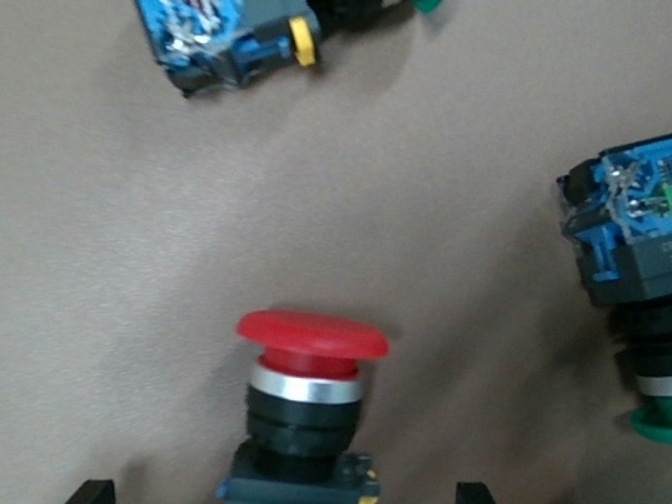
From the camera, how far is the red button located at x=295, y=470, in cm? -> approximately 13.6 centimeters
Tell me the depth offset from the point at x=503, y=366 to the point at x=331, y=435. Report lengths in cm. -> approximately -3.0 centimeters
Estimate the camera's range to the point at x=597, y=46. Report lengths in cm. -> approximately 17.5 centimeters
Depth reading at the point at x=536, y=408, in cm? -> approximately 16.6 centimeters
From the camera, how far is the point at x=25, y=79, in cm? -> approximately 16.0 centimeters
